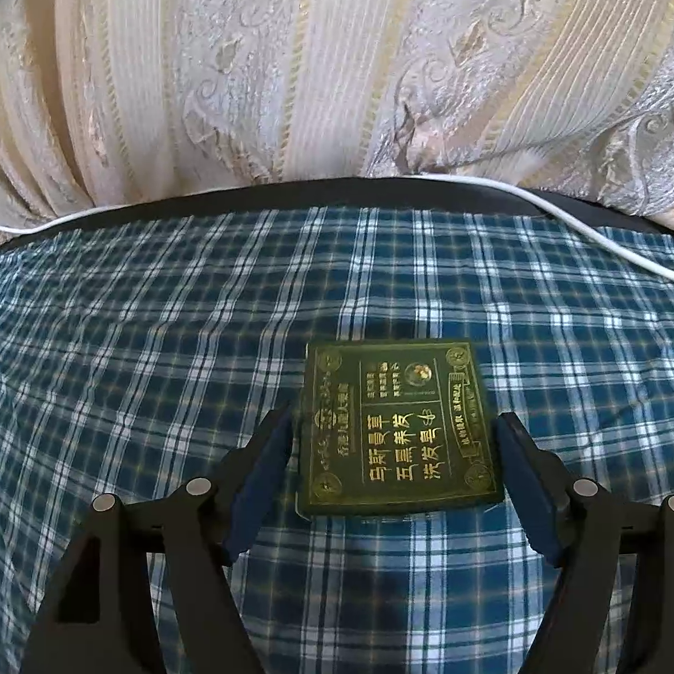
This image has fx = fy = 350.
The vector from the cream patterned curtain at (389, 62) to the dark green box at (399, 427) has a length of 22.2 centimetres.
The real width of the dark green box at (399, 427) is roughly 6.5 centimetres.
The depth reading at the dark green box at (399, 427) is 11.3 centimetres.
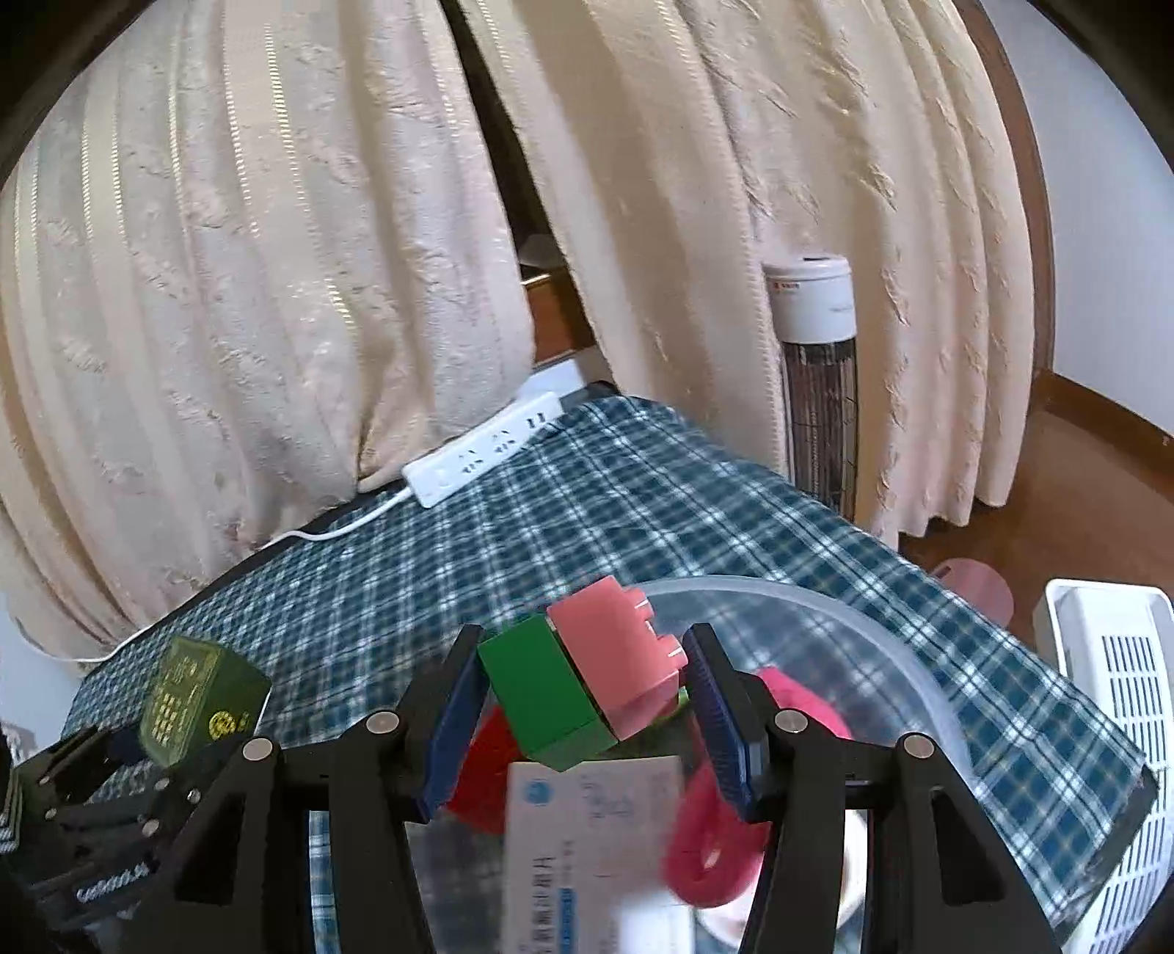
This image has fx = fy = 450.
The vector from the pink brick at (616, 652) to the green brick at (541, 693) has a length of 2.0 centimetres.
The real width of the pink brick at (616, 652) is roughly 2.0 centimetres.
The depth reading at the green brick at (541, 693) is 9.6 centimetres.
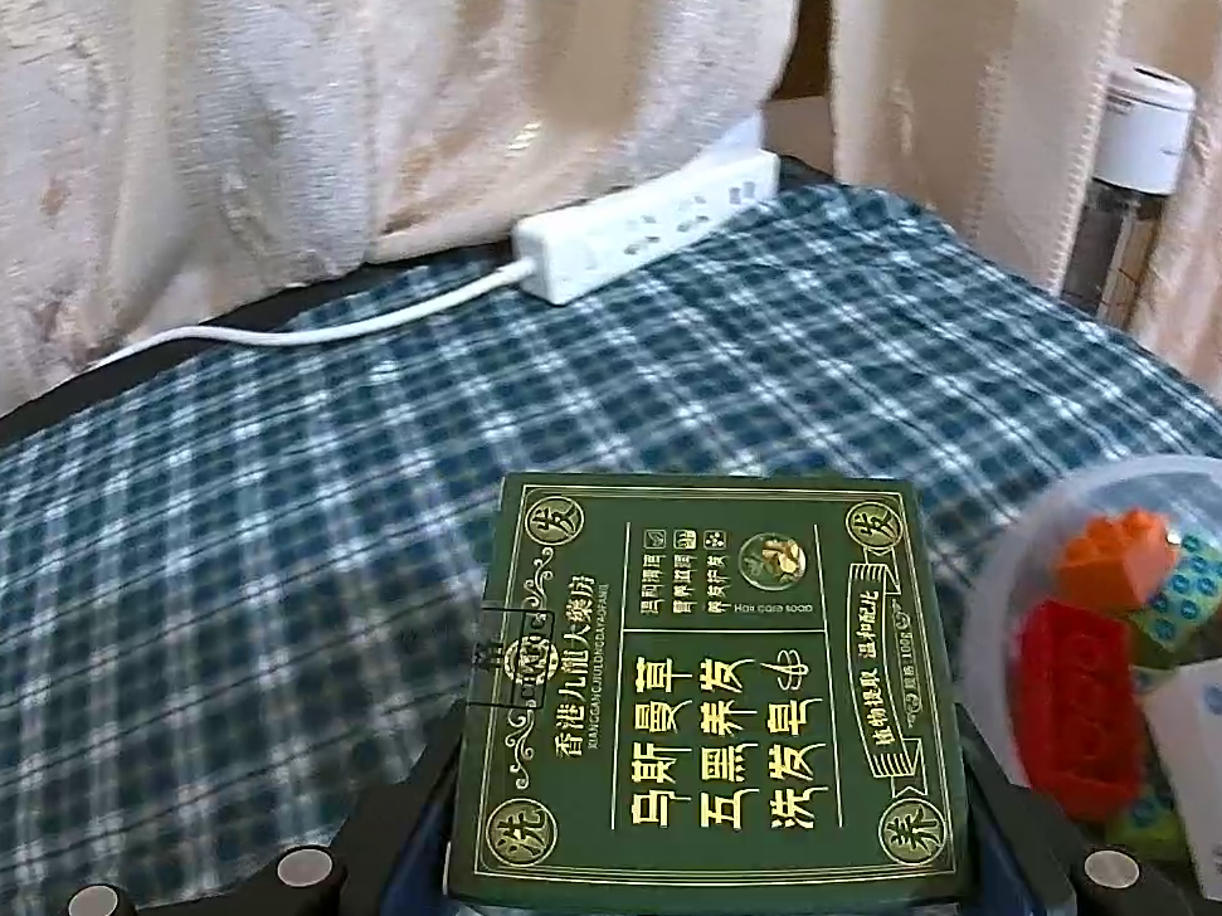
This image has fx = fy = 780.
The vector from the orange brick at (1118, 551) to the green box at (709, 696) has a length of 18.6 centimetres.
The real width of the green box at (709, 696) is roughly 6.3 centimetres.
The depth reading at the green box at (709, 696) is 9.8 centimetres.
